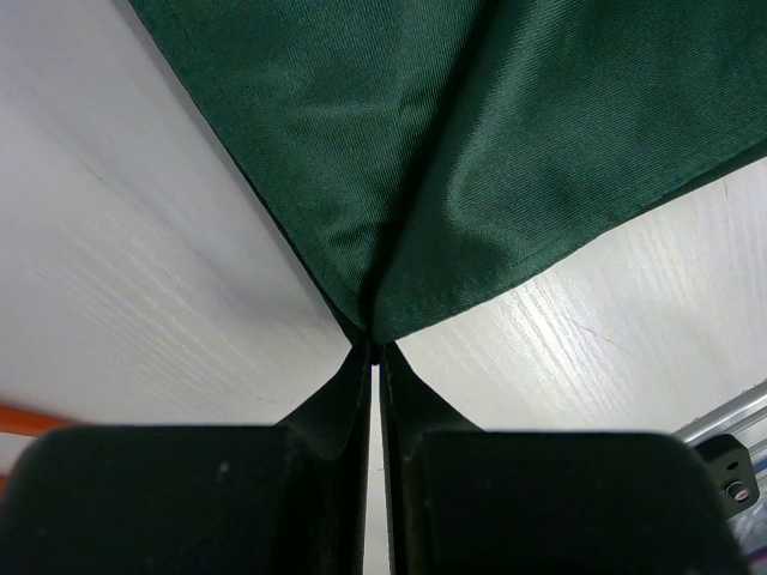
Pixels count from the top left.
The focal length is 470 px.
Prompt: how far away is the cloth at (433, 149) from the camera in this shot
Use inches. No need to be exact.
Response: 5 inches

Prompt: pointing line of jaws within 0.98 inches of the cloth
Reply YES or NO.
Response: NO

